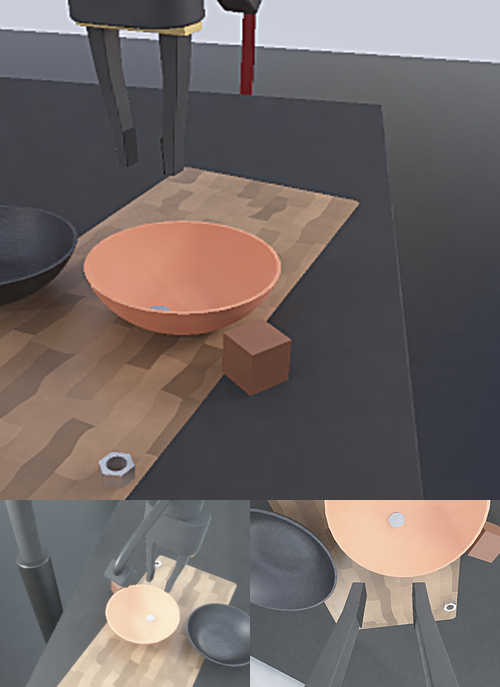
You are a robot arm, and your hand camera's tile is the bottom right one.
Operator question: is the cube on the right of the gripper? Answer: Yep
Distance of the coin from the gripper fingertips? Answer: 12.1 centimetres
